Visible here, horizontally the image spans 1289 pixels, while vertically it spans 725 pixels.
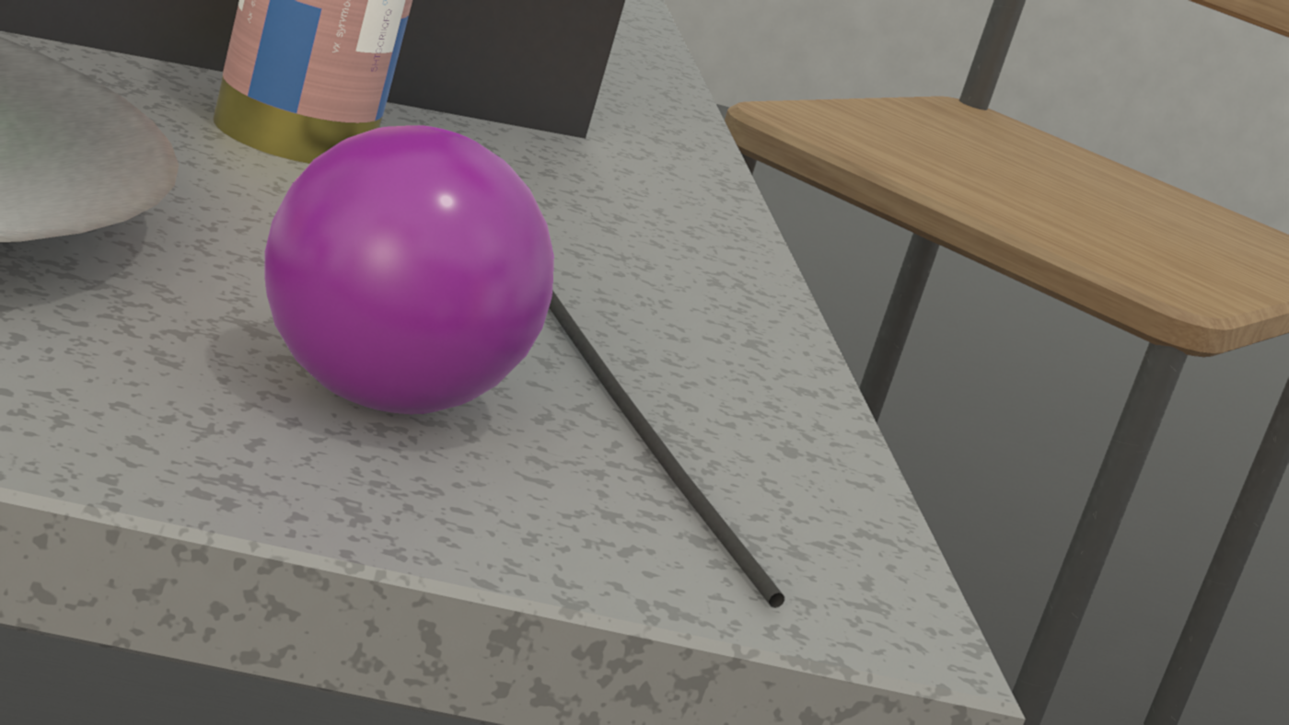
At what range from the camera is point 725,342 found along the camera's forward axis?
0.623 meters

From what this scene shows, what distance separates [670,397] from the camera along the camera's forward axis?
1.862 feet

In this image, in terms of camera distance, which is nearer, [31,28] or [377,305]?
[377,305]

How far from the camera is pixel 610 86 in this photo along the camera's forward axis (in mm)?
894

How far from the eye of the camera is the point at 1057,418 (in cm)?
273.0

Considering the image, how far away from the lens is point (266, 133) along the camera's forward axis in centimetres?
66.5

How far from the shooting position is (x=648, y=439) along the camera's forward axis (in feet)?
1.729

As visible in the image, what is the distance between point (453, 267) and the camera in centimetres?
46.6

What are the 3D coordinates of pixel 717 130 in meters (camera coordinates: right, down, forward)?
(0.030, -0.095, 0.875)

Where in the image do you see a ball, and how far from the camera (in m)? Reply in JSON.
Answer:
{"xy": [409, 270], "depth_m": 0.464}

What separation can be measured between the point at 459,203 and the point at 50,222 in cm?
10.9

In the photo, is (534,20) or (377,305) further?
(534,20)

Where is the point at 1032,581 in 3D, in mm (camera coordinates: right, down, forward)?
(397, 225, 2194)

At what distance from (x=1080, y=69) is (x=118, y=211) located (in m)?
3.597

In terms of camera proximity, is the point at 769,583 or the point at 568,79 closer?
the point at 769,583

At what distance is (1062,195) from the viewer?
5.667 ft

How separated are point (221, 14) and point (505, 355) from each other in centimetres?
29.6

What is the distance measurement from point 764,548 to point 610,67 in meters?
0.470
